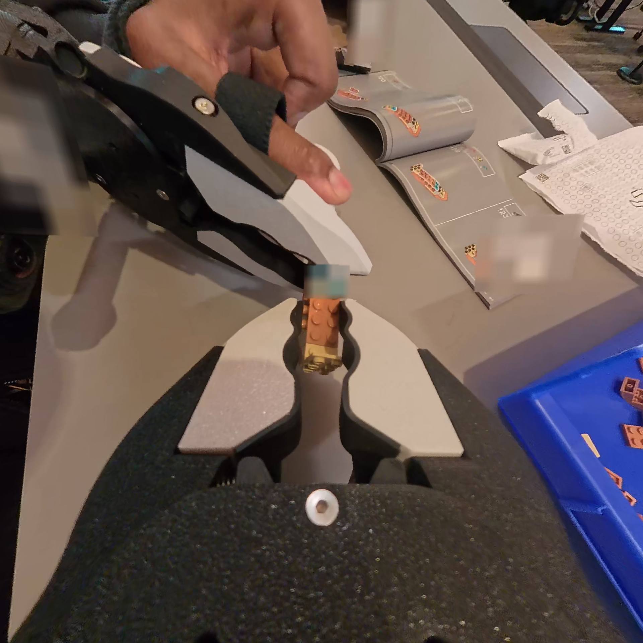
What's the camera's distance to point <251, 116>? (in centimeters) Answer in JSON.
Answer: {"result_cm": 10.5}
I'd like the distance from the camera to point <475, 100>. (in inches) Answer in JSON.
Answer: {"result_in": 15.0}
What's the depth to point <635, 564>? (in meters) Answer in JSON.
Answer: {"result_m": 0.133}
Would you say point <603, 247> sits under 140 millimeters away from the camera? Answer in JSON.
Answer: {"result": false}
